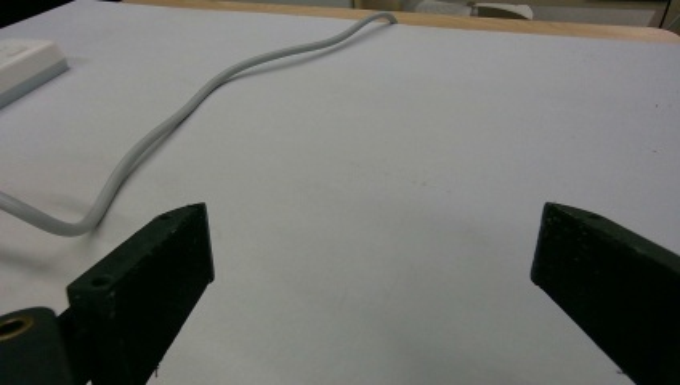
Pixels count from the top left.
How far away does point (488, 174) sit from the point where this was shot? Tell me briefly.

Point (488, 174) sits 0.200 metres from the camera.

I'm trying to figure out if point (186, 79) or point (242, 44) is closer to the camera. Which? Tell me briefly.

Measured from the camera, the closer of point (186, 79) and point (242, 44) is point (186, 79).

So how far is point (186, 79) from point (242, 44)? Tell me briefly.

Point (186, 79) and point (242, 44) are 0.082 metres apart.

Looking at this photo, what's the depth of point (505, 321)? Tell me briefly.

The depth of point (505, 321) is 0.140 metres.

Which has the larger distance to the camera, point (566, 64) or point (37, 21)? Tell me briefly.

Between point (566, 64) and point (37, 21), the object deeper in the scene is point (37, 21).

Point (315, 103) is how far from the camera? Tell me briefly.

From where the picture was taken, point (315, 103) is about 0.271 metres away.

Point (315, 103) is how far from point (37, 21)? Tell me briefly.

In the real scene, point (37, 21) and point (315, 103) are separated by 0.501 metres, point to point.

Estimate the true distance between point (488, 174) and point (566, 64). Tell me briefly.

Measured in 3D, the distance from point (488, 174) to point (566, 64) is 0.159 metres.

